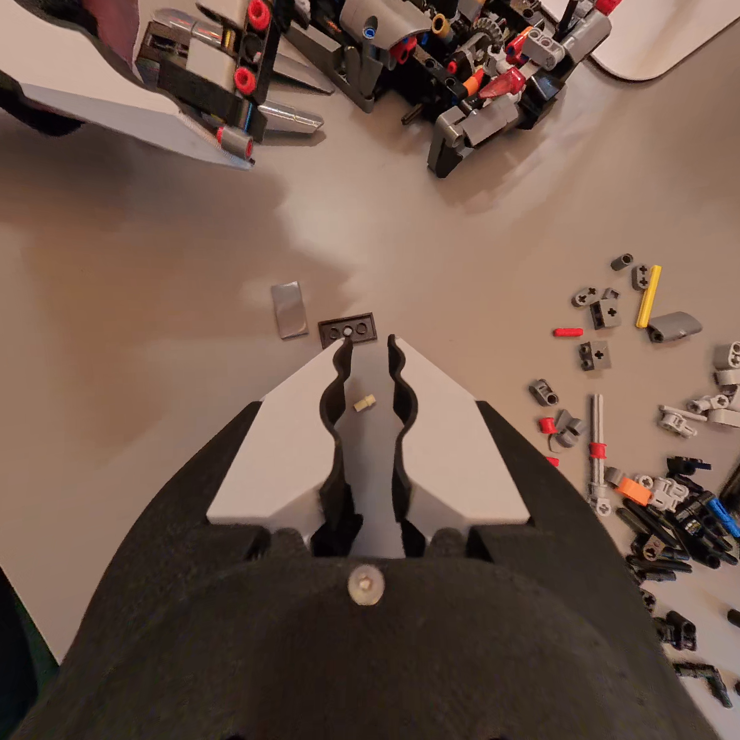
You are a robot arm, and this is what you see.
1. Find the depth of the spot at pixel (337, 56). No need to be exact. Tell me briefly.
The spot at pixel (337, 56) is at a depth of 0.19m.
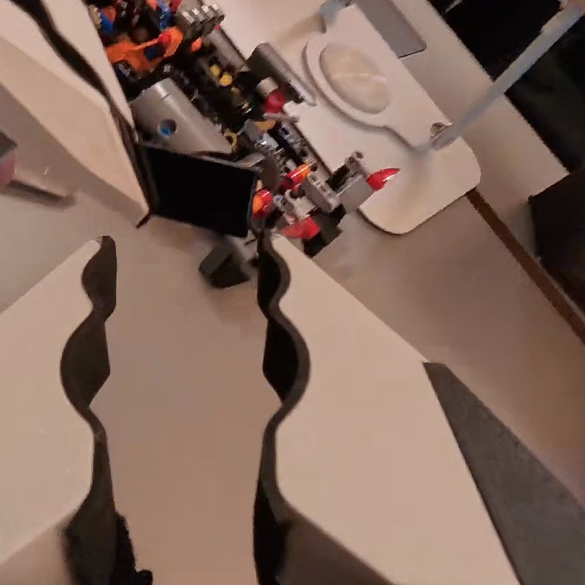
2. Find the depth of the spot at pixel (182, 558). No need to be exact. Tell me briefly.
The spot at pixel (182, 558) is at a depth of 0.22m.
